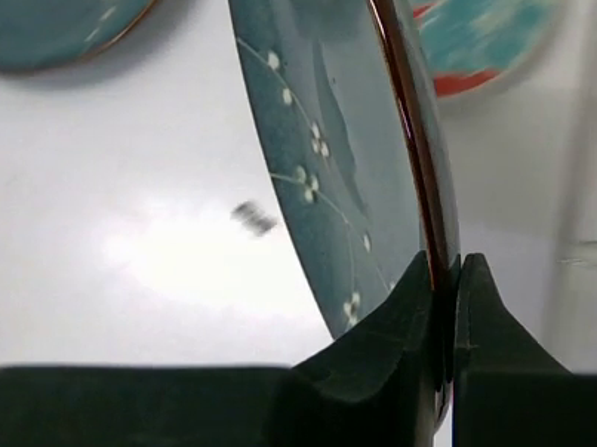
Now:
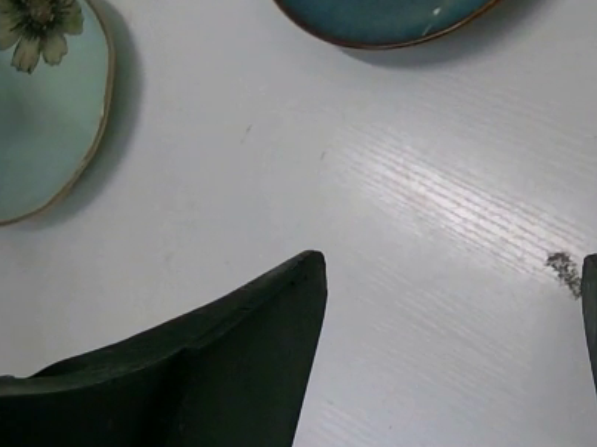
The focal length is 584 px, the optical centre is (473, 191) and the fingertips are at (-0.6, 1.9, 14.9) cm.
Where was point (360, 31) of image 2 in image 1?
[23, 58]
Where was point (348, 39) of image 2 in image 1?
[12, 66]
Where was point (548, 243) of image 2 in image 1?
[235, 197]
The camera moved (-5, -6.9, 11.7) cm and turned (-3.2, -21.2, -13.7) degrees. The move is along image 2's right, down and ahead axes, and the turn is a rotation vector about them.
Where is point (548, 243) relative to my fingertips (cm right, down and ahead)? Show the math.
Match in image 1: (235, 197)
Lens distortion: small
Corrected for the turn = (235, 197) rotated by (3.2, 21.2, 13.7) degrees = (470, 137)
Parallax in y = 137 - 243 = -106 px
Pixels from centre = 137 - 191 = -54 px
Depth = (focal length × move down - pixels from centre × move ahead) / parallax = (584 × (-6.9) - (-54) × 11.7) / (-106) = (-4029.6 - (-631.8)) / (-106) = -3397.8 / (-106) = 32.1 cm
Right of the camera = (x - centre x) × depth / focal length = (548 - 473) × 32.1 / 584 = 4.1 cm
Down from the camera = (y - centre y) × depth / focal length = (243 - 191) × 32.1 / 584 = 2.9 cm
From the fingertips = (right, down, depth) - fingertips = (4.1, 2.9, 32.1) - (-0.6, 1.9, 14.9) = (4.7, 1.0, 17.2) cm
Is that point where the fingertips would close? no
